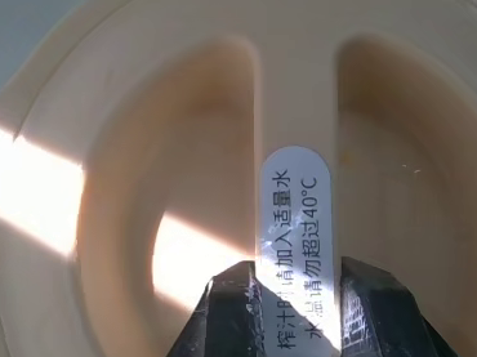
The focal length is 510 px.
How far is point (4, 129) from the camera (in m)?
0.109
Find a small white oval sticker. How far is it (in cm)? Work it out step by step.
Pixel: (295, 272)
Edges: (257, 263), (332, 259)
Span in the image = sqrt((332 - 257)^2 + (263 - 259)^2) = 75 px
True span: about 1.3 cm
Distance from the camera = focal length * true span / span in the image = 510 * 1.3 / 75 = 8.8 cm
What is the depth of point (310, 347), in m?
0.088
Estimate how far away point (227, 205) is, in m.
0.115
